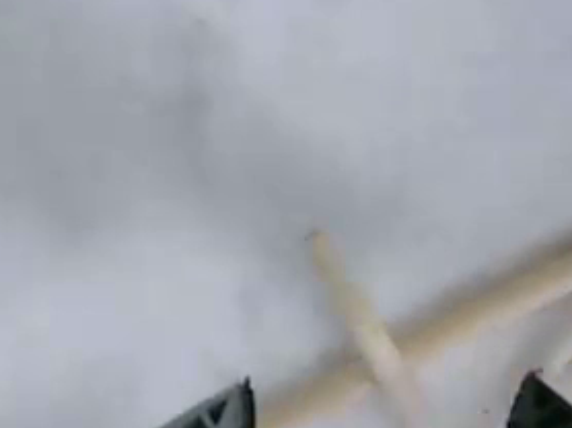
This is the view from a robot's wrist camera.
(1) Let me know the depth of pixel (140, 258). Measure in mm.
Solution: 159 mm
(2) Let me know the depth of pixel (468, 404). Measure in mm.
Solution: 165 mm
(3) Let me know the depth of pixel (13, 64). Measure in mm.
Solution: 149 mm
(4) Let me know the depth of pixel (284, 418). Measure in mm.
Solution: 165 mm
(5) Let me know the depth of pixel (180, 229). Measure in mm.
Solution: 157 mm
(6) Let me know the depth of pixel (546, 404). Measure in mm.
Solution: 116 mm
